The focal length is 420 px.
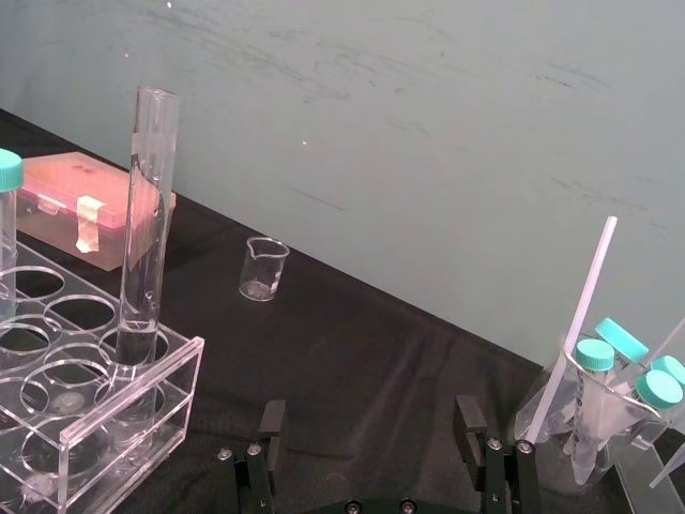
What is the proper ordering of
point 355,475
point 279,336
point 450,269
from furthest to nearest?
1. point 450,269
2. point 279,336
3. point 355,475

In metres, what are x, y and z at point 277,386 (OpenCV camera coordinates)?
(-0.051, 0.090, 0.310)

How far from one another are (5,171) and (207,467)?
0.19m

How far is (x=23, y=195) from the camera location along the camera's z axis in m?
0.35

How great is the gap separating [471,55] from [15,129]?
2.108ft

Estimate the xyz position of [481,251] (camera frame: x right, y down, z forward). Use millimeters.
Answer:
(228, -22, 714)

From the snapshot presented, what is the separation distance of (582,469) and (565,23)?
22.36 inches

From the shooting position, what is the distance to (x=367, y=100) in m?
0.70

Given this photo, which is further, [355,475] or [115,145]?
[115,145]

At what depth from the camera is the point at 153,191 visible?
7.12 inches

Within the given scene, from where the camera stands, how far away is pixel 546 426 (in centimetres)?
31.1

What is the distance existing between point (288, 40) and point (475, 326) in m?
0.59

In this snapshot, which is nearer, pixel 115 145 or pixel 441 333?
pixel 441 333

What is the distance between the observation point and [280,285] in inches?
16.91

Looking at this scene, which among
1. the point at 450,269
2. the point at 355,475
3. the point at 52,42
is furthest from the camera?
the point at 52,42

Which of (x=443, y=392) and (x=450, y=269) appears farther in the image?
(x=450, y=269)

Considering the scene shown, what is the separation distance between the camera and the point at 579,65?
585mm

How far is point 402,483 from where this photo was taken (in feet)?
0.89

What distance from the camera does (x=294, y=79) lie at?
0.73m

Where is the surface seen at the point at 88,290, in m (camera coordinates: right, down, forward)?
(-0.140, 0.015, 0.226)

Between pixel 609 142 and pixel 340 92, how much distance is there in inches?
16.48

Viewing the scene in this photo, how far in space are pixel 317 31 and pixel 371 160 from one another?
22.6 centimetres

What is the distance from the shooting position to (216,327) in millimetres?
346
